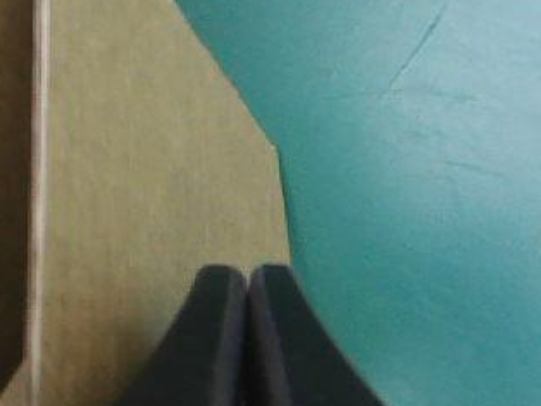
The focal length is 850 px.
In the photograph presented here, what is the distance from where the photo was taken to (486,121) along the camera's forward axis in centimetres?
26.7

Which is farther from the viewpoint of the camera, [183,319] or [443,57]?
[443,57]

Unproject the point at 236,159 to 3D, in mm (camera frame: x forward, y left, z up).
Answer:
(213, 8, 11)

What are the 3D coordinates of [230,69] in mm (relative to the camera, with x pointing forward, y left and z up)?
(287, 14, 45)

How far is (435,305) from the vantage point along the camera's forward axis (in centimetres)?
26.8

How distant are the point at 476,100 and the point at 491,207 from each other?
33 millimetres

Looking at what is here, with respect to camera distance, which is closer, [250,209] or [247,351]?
[247,351]

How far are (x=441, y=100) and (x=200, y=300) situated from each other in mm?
181

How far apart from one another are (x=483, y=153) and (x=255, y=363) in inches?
7.20

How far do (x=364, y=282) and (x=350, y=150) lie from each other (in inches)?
1.66

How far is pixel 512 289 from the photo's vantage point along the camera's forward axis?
10.37 inches

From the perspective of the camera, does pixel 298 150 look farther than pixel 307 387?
Yes

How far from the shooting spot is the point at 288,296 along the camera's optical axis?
10.9 centimetres

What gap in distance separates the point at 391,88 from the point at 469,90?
0.079ft

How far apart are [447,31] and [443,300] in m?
0.084

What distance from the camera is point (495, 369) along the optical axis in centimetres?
26.4

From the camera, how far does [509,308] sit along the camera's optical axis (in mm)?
263

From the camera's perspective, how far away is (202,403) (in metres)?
0.085

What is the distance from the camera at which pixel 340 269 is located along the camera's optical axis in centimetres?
27.6

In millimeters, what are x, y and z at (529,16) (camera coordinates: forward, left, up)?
(265, -81, 58)

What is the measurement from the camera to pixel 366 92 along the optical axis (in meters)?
0.276
